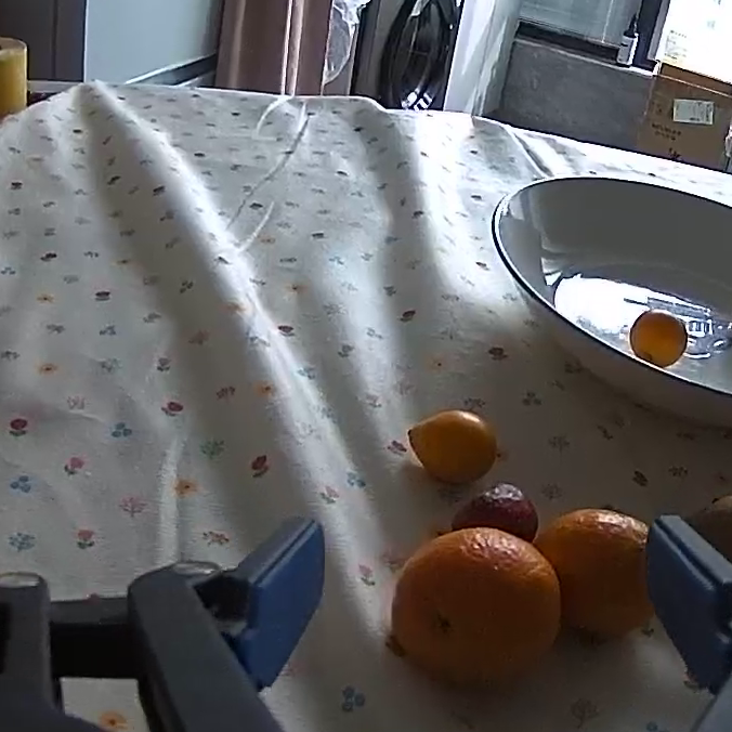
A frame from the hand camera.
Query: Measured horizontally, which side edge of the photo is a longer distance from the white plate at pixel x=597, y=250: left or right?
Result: left
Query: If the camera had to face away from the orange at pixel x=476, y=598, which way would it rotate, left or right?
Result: left
